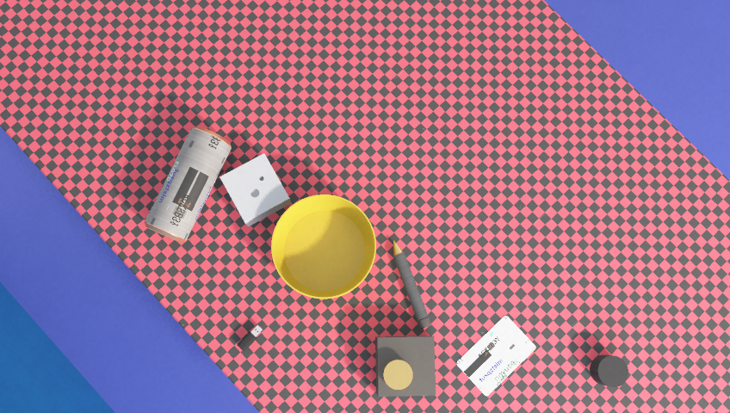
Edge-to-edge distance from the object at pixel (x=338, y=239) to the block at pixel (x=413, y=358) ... 2.4 inches
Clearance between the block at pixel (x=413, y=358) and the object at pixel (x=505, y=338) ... 1.2 inches
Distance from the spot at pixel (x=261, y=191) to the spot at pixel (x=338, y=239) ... 4.4 inches
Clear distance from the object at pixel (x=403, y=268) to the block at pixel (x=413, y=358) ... 0.3 inches
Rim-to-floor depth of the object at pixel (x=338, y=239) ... 1.9 inches
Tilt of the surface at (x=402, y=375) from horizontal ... 0°
